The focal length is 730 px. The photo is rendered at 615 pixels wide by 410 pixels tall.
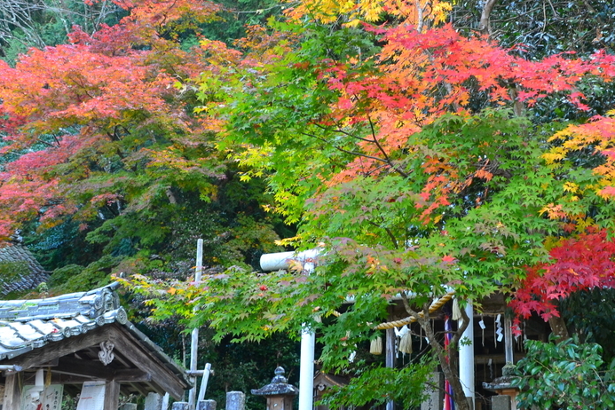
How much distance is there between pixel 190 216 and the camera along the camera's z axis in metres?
17.1

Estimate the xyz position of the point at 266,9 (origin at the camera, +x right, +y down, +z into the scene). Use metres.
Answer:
(-0.92, -4.51, 16.89)

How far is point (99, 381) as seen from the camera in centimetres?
945

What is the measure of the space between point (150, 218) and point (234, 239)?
203 centimetres

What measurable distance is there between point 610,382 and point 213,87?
17.2 ft

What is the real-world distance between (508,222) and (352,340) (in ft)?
8.38

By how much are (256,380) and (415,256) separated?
12226 millimetres

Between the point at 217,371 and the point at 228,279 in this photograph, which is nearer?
the point at 228,279

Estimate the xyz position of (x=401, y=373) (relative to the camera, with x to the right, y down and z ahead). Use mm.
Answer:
(1158, 2058, 8926)

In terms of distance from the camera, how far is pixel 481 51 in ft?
24.9

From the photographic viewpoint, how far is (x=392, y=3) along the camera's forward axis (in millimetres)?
10503

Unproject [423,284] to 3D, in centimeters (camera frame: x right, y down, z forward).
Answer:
(116, 79, 719)

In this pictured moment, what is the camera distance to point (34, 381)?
8603 mm

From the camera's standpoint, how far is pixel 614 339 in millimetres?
9674

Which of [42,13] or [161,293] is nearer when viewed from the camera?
[161,293]

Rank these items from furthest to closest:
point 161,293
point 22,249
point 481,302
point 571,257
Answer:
point 22,249 → point 481,302 → point 161,293 → point 571,257

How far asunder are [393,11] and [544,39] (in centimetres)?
257

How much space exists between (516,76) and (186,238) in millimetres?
10531

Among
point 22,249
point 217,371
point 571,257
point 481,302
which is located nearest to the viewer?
point 571,257

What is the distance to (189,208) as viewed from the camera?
1751 centimetres

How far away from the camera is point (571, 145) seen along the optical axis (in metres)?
7.19

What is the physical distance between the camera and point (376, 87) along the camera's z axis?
25.7 ft

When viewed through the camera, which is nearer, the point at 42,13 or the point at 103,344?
the point at 103,344
